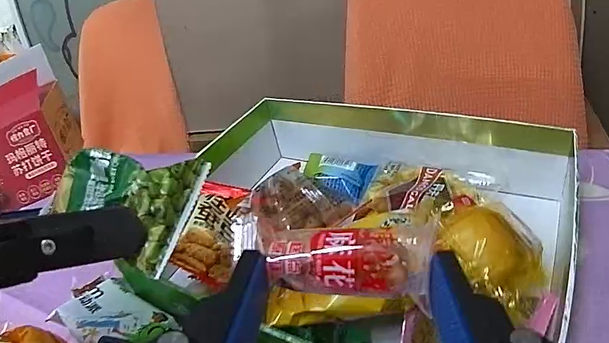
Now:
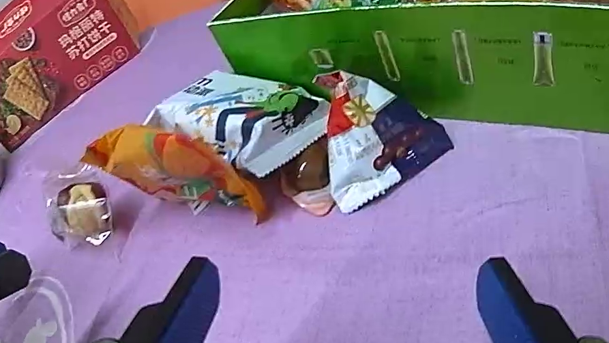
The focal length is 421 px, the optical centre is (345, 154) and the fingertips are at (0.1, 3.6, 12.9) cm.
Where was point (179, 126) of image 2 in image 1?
[71, 333]
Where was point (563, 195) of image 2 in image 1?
out of view
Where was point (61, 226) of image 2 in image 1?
out of view
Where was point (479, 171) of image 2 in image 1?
out of view
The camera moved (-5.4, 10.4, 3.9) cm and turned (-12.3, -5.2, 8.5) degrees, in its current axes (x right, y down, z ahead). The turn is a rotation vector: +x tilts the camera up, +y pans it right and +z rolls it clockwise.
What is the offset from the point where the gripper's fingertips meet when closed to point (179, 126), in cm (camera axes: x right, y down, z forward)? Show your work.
In image 1: (71, 333)
Lens distortion: too large to triangulate
Depth ~ 20.8 cm
Right of the camera ~ -8.7 cm
Down from the camera ~ -1.5 cm
From the fingertips = (right, down, depth) - fingertips = (-8.7, -1.5, 20.8) - (0.1, 3.6, 12.9) = (-8.8, -5.1, 7.9) cm
Would closing now pinch that exact spot? no
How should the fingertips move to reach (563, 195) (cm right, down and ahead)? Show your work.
In image 1: out of view, so can't triangulate
Depth ~ 16.0 cm
Right of the camera ~ 9.2 cm
Down from the camera ~ 1.7 cm
From the fingertips = (right, down, depth) - fingertips = (9.2, 1.7, 16.0) - (0.1, 3.6, 12.9) = (9.1, -1.9, 3.1) cm
Would closing now pinch that exact spot? no
